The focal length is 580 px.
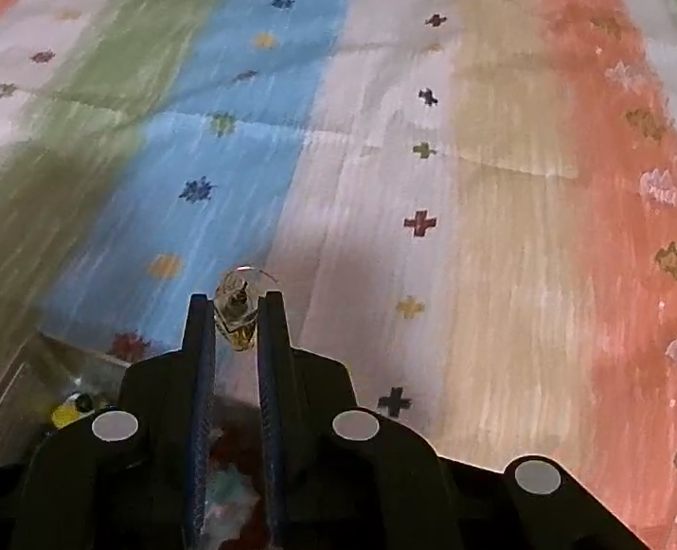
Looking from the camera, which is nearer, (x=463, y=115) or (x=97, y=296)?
(x=97, y=296)

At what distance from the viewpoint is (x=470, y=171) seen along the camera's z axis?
0.38m

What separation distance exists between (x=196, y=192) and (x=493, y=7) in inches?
13.55

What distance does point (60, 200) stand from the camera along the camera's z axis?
34.6 cm

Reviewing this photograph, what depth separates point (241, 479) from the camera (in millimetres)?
257

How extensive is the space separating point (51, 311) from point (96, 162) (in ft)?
0.39

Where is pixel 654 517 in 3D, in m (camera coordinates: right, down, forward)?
(0.172, 0.135, 0.261)

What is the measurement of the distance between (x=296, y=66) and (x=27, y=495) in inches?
16.28

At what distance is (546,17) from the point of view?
50.2 cm

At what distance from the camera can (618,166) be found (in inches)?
15.53

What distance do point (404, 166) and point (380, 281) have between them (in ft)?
0.30

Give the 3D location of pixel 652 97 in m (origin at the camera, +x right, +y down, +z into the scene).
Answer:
(0.287, -0.143, 0.450)

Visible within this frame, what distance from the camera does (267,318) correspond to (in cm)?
11.4

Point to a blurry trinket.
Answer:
(238, 302)

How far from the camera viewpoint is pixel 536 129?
408 mm

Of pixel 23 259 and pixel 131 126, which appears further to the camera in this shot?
pixel 131 126

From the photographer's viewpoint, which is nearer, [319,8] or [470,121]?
[470,121]

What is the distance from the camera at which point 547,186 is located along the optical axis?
0.38 metres
